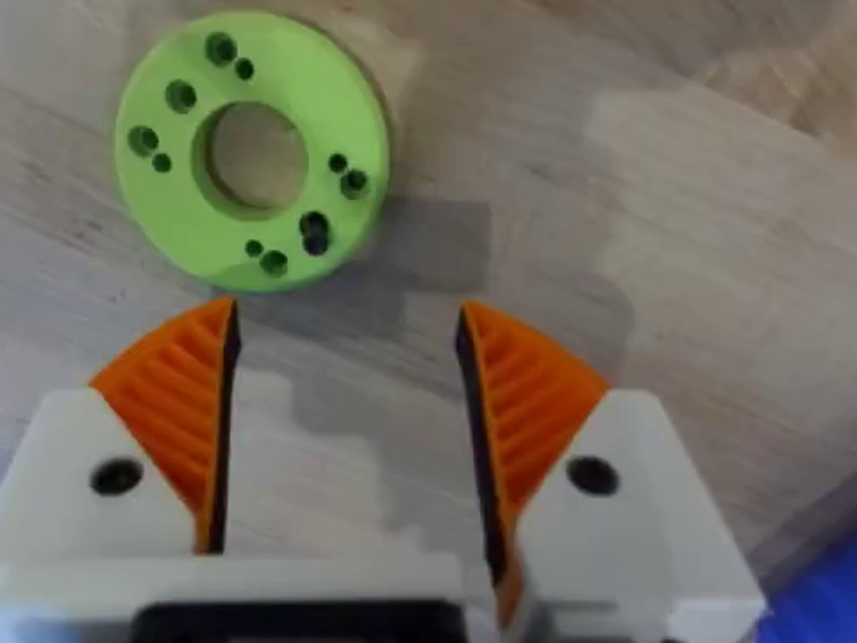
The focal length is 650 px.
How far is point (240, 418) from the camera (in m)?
0.272
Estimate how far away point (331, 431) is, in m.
0.272
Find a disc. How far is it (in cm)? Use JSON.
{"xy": [340, 108], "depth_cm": 20.8}
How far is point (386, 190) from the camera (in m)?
0.236
